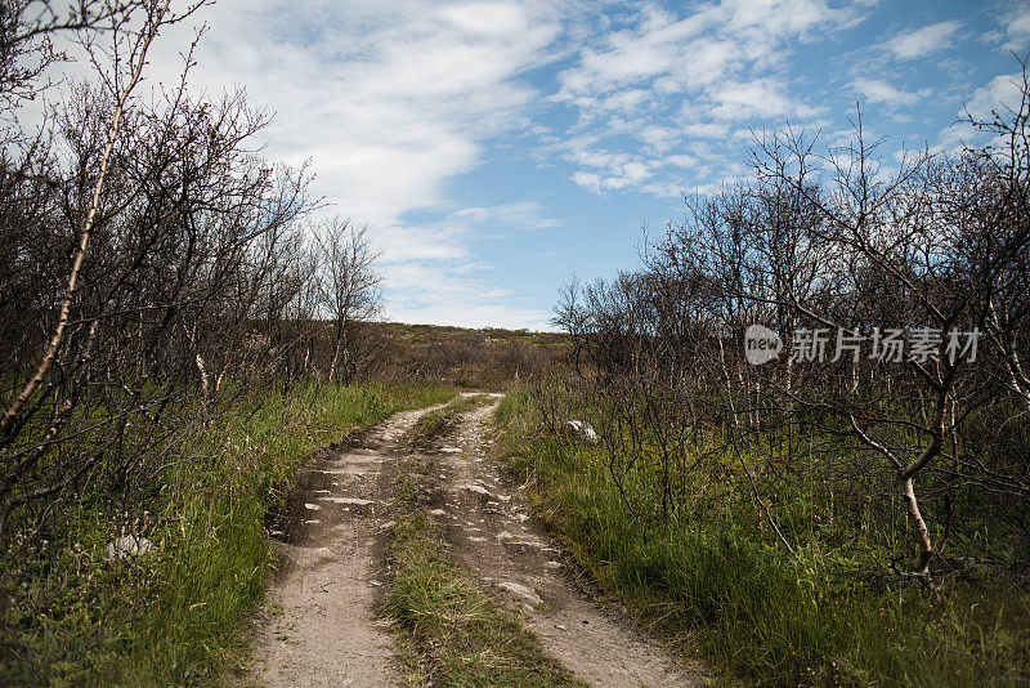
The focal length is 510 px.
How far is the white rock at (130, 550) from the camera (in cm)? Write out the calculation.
Edges: (105, 555), (155, 546)
Actual span ≈ 36.1 cm
Apparent span = √((155 − 105)² + (555 − 546)²) = 51 px
Depth = focal length × actual span ÷ apparent span = 510 × 36.1 ÷ 51 = 361.0 cm
